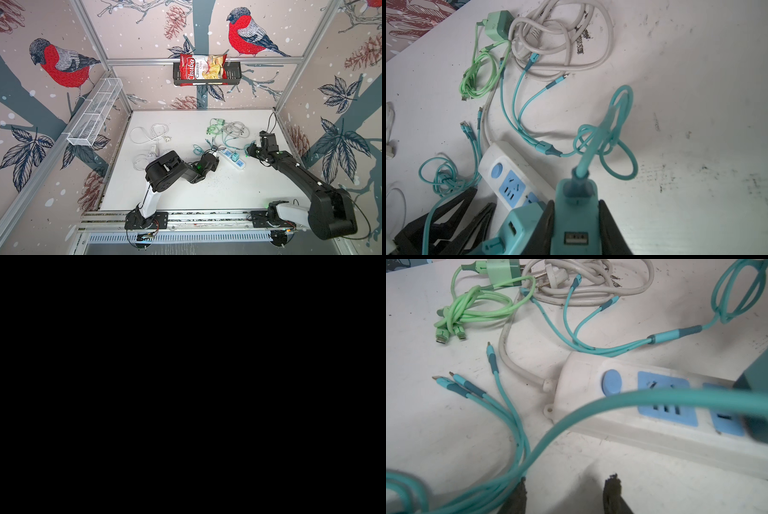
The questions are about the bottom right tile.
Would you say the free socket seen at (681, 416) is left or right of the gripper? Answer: Right
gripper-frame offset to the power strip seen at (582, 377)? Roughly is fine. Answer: 1 cm right, 5 cm up, 4 cm forward
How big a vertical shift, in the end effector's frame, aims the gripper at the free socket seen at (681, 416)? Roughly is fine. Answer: 4 cm up
